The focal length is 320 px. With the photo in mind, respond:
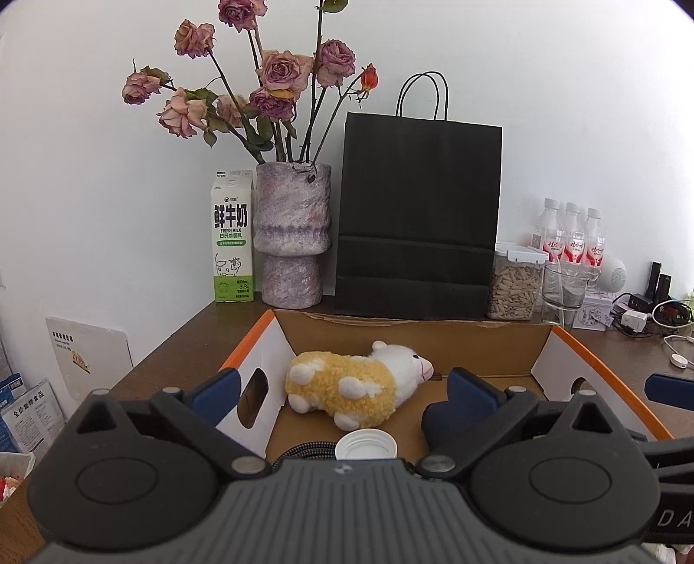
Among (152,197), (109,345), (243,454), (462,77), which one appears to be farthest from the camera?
(109,345)

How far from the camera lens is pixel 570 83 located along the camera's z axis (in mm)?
471

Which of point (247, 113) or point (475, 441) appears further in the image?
point (247, 113)

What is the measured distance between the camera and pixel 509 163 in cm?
54.4

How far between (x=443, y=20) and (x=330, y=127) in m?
0.347

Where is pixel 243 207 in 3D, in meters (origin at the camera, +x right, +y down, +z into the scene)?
(-0.173, -0.142, 0.521)

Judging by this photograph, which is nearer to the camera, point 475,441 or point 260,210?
point 475,441

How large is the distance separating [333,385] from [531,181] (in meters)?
0.567

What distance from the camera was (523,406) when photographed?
0.080m

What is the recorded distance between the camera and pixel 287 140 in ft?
1.467

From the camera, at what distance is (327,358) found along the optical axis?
283 mm

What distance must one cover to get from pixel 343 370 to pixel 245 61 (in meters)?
0.625

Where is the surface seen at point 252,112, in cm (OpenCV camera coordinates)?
(-14.6, -28.1, 44.2)

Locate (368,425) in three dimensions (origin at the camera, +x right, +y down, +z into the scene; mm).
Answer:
(20, 110, 249)

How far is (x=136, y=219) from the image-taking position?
0.631 meters

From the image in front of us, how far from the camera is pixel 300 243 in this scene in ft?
1.641

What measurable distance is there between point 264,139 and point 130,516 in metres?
0.522

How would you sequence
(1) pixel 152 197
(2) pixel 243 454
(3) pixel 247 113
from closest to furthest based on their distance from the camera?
1. (2) pixel 243 454
2. (3) pixel 247 113
3. (1) pixel 152 197

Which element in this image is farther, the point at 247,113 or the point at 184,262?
the point at 184,262

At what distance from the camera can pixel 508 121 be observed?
0.519 m

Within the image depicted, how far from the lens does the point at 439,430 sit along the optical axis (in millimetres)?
230

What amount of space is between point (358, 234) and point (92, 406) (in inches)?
18.01

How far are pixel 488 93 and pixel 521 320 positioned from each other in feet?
1.477
